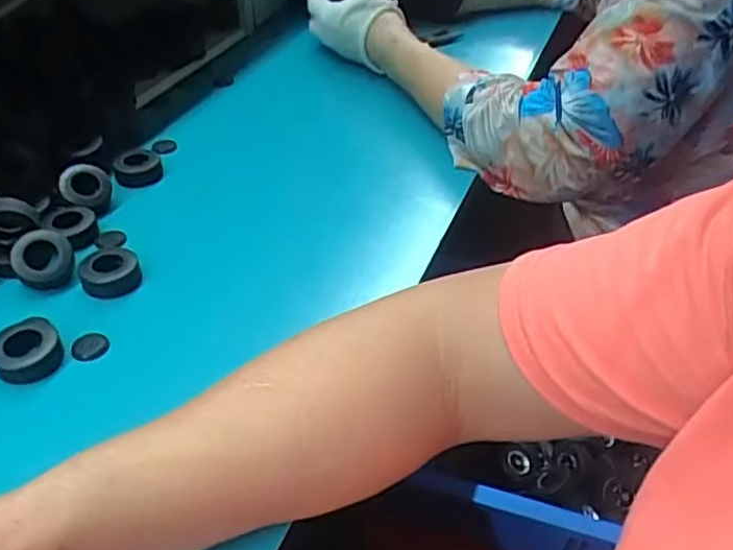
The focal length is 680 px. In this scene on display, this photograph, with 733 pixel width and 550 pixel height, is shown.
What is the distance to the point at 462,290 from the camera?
33.3 cm

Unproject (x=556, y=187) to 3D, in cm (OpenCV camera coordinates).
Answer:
(14.7, -6.8, 52.5)

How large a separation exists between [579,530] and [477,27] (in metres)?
0.582

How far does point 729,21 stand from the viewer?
0.481 metres

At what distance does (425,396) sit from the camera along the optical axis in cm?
31.2

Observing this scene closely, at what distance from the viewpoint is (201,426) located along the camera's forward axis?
0.288 m

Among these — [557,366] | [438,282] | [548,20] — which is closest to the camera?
[557,366]

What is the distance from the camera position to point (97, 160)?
22.14 inches

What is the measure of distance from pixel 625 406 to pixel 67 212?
0.434m

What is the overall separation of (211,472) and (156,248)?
45.8 cm

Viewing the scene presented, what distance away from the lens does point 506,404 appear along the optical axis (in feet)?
1.027

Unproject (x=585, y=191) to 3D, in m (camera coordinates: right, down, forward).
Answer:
(0.172, -0.065, 0.532)

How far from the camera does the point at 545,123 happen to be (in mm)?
499

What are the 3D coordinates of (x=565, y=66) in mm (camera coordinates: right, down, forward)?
(152, -160, 518)

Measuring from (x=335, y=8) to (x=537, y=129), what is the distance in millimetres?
365

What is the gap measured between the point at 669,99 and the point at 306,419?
37.7 centimetres

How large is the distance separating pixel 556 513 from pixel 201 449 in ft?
1.089

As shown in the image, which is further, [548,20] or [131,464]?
[548,20]

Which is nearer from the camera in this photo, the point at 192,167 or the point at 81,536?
the point at 81,536

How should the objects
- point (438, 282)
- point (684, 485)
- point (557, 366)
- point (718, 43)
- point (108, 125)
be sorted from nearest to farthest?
1. point (684, 485)
2. point (557, 366)
3. point (438, 282)
4. point (718, 43)
5. point (108, 125)

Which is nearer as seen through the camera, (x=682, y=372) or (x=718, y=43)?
(x=682, y=372)

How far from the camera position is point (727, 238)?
9.47 inches

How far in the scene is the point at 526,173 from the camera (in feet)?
1.714
